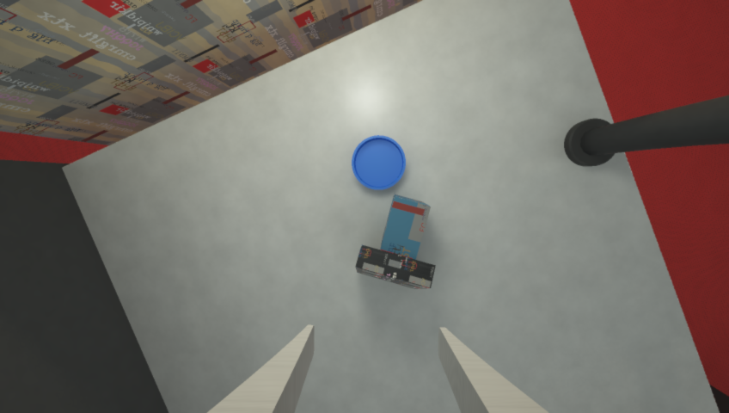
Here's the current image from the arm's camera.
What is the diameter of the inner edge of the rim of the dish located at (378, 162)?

10 centimetres

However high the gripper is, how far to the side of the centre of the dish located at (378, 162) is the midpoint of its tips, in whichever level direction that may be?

12 centimetres

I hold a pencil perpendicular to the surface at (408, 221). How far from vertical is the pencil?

0 deg

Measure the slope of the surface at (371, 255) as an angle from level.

20 deg

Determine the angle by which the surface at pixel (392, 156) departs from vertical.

90 deg

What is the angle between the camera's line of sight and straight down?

7 deg

